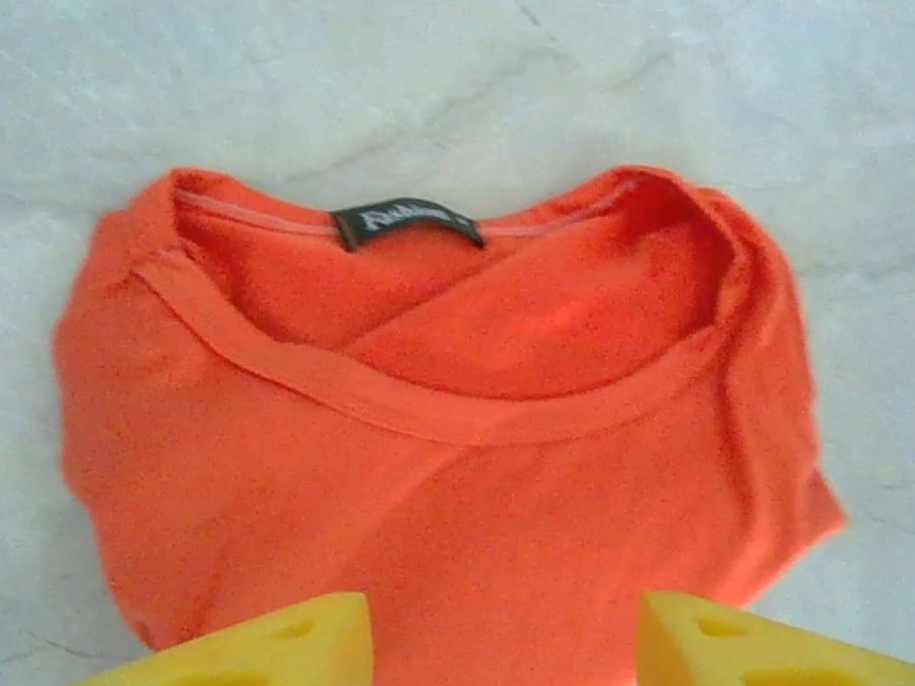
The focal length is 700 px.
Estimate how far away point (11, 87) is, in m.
0.19
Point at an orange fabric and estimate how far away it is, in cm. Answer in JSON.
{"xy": [526, 432], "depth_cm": 21.0}
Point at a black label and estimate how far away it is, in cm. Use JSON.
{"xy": [363, 221], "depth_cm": 20.6}
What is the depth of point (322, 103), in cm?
22.5
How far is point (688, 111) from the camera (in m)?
0.30
